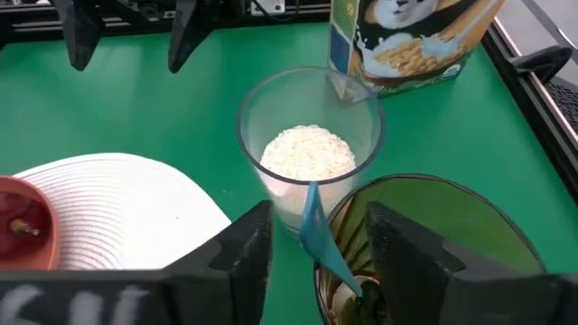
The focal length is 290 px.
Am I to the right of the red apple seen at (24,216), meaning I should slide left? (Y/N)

Y

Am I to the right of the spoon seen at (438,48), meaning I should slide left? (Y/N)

N

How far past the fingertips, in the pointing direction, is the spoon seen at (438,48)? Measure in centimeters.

~24.9 centimeters

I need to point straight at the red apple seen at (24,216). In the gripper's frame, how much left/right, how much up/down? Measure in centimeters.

left 24.5 centimeters; down 7.7 centimeters

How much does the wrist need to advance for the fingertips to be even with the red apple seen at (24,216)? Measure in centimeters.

~12.6 centimeters

